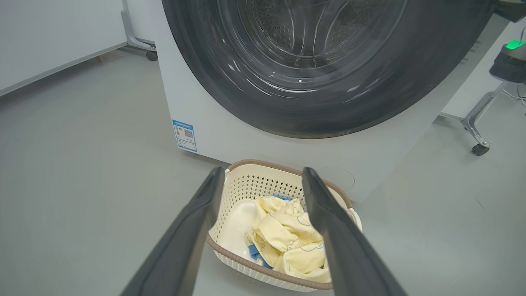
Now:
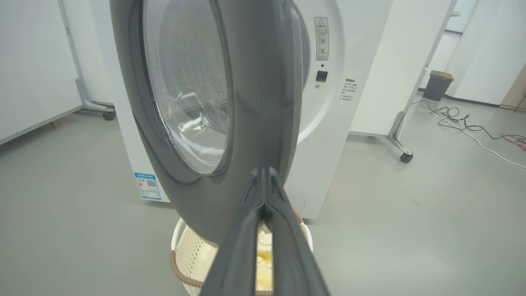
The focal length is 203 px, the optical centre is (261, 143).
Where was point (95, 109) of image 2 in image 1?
[140, 48]
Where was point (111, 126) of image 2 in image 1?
[153, 68]
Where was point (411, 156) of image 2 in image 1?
[487, 149]
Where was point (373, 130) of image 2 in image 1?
[449, 111]
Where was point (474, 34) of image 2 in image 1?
out of view
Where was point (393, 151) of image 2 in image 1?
[464, 139]
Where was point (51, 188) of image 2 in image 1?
[94, 123]
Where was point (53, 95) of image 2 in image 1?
[98, 28]
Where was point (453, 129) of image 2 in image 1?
out of view
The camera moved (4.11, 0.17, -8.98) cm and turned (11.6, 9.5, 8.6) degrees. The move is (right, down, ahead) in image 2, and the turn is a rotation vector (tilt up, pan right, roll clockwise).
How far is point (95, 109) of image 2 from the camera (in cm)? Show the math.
Same point in image 1: (140, 48)
Lens distortion: small
Without the rotation = (140, 48) rotated by (-11.6, -9.5, -8.6) degrees = (88, 108)
Shift in x = 88 - 95 = -7 px, too small to triangulate
Estimated depth ~ 116.3 cm
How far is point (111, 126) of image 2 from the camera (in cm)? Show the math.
Same point in image 1: (153, 68)
Lens distortion: small
Without the rotation = (153, 68) rotated by (-11.6, -9.5, -8.6) degrees = (104, 127)
Shift in x = 104 - 111 = -7 px, too small to triangulate
Estimated depth ~ 110.3 cm
